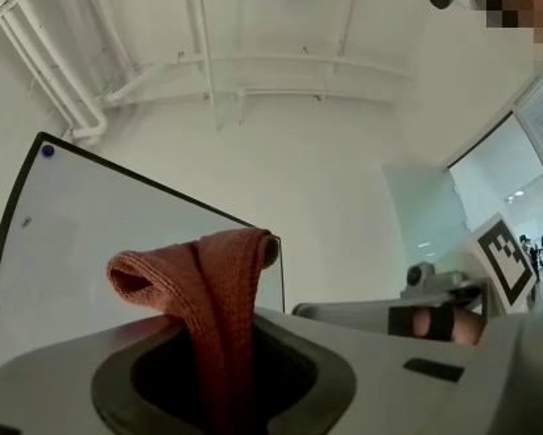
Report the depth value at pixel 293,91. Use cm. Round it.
189
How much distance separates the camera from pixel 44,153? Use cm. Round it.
24
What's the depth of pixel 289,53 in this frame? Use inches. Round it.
66
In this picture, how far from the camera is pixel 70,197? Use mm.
289
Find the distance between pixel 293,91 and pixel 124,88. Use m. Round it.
1.65
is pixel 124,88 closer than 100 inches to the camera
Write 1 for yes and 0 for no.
1
